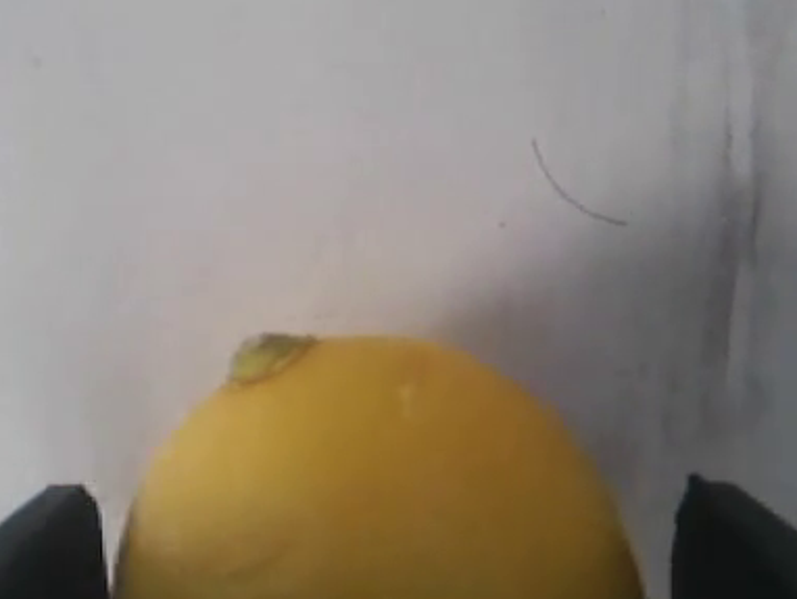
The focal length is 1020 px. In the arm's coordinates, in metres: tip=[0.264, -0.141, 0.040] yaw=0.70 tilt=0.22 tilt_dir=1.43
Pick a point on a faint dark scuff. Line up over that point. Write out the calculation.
Faint dark scuff: at (737, 184)
Going straight down, the gripper lands at: (391, 557)
Offset right in the picture ≈ 0.052 m
Offset up in the picture ≈ 0.040 m
Picture right, in the arm's axes = (cos(yaw), sin(yaw)) = (cos(0.70), sin(0.70)) = (0.765, 0.644)
Picture up, in the arm's axes = (-sin(yaw), cos(yaw)) = (-0.644, 0.765)
Move = offset right × picture right + offset up × picture up = 0.052 × (0.765, 0.644) + 0.040 × (-0.644, 0.765) = (0.014, 0.064) m
New position = tip + move = (0.264, -0.141) + (0.014, 0.064) = (0.278, -0.077) m
Distance to move = √(0.014² + 0.064²) = 0.066 m
Lined up already (within 0.02 m)? 0.066 ≥ 0.02, so no
